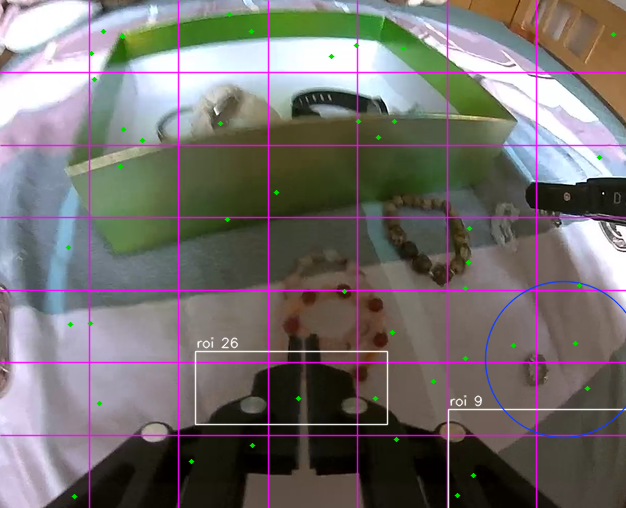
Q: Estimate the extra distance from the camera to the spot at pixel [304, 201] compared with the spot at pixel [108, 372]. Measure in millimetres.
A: roughly 55 mm
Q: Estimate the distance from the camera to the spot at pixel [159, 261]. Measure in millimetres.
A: roughly 164 mm
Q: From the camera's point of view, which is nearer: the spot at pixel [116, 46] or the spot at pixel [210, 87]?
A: the spot at pixel [116, 46]
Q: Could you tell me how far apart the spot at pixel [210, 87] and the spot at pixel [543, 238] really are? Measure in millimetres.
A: roughly 335 mm
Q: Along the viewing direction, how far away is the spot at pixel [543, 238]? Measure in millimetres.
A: roughly 221 mm
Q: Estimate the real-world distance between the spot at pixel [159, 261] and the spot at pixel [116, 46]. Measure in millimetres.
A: roughly 193 mm
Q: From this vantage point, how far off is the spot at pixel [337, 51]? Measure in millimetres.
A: roughly 293 mm
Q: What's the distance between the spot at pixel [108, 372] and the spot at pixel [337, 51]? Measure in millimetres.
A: roughly 352 mm
